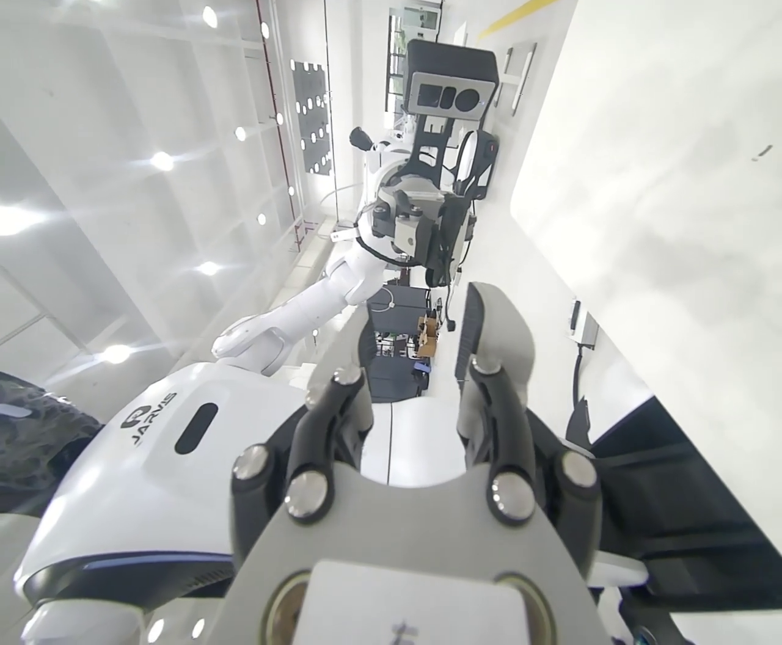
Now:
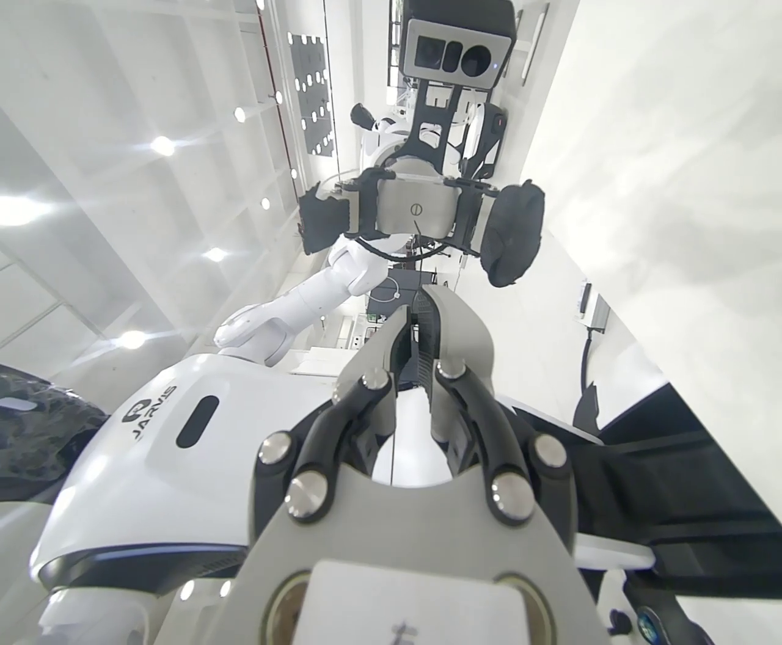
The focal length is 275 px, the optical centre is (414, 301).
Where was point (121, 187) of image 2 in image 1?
[117, 199]
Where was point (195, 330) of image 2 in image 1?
[183, 344]
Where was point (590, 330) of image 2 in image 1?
[580, 346]
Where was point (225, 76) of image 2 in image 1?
[228, 98]
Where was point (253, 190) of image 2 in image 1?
[250, 206]
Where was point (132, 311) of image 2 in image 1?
[118, 325]
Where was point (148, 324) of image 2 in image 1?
[134, 338]
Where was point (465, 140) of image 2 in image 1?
[459, 163]
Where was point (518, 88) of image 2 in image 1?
[508, 117]
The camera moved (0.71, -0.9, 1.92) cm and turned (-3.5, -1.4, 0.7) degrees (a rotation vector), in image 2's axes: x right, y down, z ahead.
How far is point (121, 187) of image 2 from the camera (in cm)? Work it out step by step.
In image 1: (117, 199)
Lens distortion: small
Corrected for the turn = (117, 199) rotated by (3.5, 1.4, -0.7) degrees = (123, 186)
Shift in x = 123 − 121 = 2 px, too small to triangulate
Depth ≈ 373.4 cm
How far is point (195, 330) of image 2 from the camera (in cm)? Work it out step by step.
In image 1: (183, 344)
Lens distortion: small
Corrected for the turn = (183, 344) rotated by (3.5, 1.4, -0.7) degrees = (196, 329)
Shift in x = 196 − 195 = 1 px, too small to triangulate
Depth ≈ 495.7 cm
